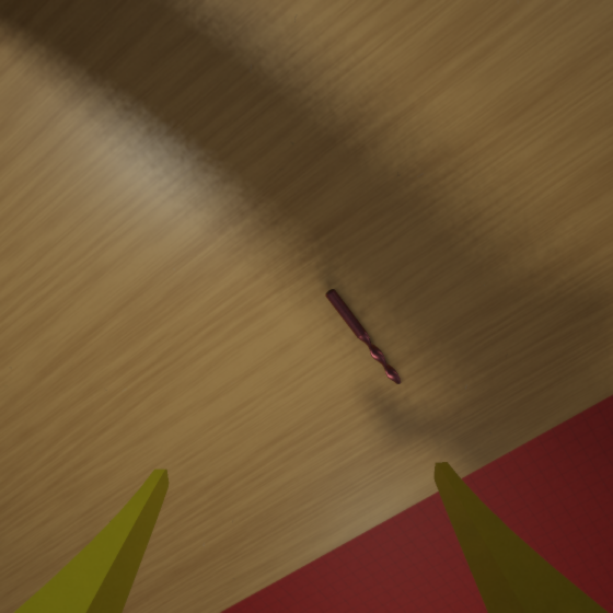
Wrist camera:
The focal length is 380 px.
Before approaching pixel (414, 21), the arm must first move 84 millimeters right and 207 millimeters up.
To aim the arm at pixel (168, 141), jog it 101 millimeters left and 128 millimeters up.
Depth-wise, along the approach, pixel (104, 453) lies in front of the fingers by 214 millimeters.
